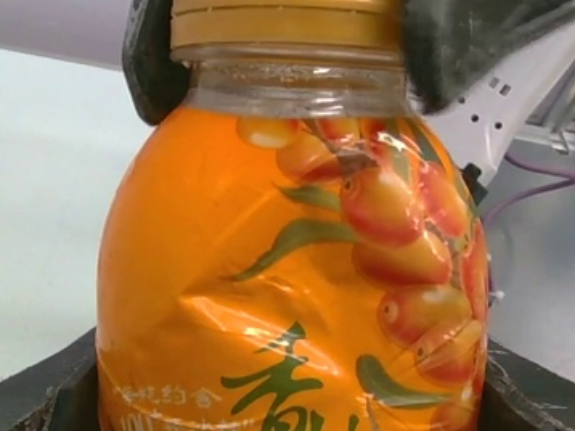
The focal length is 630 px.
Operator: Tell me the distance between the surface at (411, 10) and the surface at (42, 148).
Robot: Around 59.4 cm
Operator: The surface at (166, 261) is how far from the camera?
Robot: Around 8.9 cm
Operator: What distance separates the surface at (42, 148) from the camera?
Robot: Around 62.1 cm
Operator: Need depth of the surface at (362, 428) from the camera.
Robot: Around 8.0 cm
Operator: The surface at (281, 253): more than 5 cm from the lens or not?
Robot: Yes
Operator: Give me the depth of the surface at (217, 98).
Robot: Around 9.8 cm
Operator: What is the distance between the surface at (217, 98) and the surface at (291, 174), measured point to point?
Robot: Around 1.9 cm
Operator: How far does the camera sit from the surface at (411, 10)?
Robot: Around 8.7 cm
